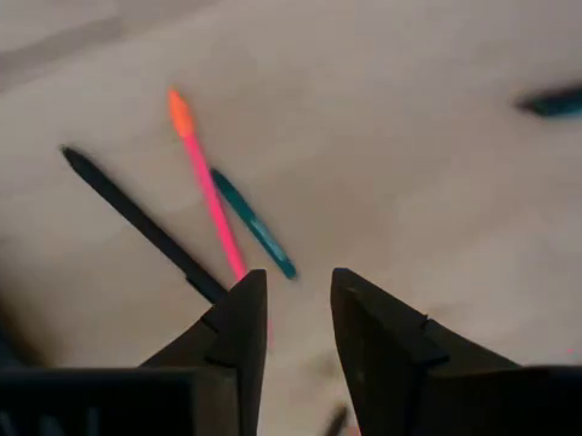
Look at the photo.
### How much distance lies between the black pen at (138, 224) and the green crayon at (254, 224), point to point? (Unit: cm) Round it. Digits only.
7

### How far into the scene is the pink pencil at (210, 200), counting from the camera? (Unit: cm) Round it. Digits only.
24

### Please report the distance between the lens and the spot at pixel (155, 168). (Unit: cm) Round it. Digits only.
22

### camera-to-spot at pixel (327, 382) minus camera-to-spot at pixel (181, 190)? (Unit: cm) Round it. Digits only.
7

